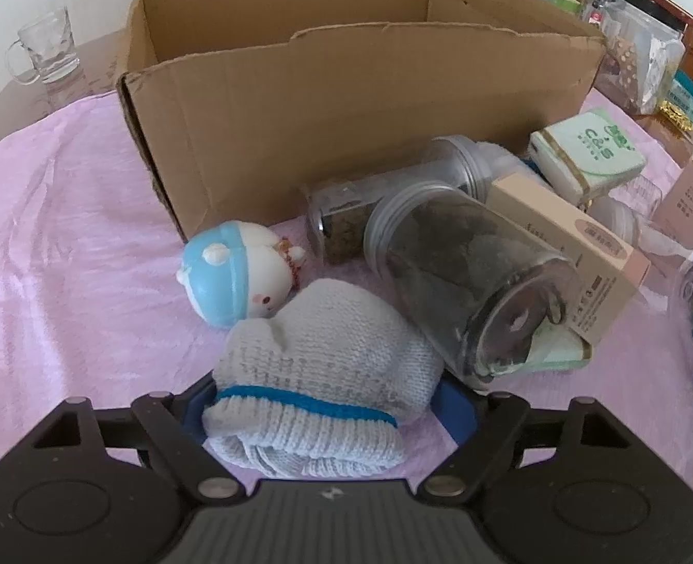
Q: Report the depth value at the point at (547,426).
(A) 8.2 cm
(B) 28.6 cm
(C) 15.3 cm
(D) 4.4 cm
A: A
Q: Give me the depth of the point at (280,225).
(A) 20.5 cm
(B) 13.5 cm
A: A
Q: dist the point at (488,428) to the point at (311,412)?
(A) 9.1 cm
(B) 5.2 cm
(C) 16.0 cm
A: B
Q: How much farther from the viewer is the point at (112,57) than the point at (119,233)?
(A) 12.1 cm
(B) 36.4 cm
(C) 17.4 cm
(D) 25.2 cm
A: C
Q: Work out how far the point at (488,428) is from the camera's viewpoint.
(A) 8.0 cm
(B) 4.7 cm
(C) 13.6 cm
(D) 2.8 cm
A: A
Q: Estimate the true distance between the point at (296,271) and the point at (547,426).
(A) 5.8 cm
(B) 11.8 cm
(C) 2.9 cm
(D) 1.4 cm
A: B
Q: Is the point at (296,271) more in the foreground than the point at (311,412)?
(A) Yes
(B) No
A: B
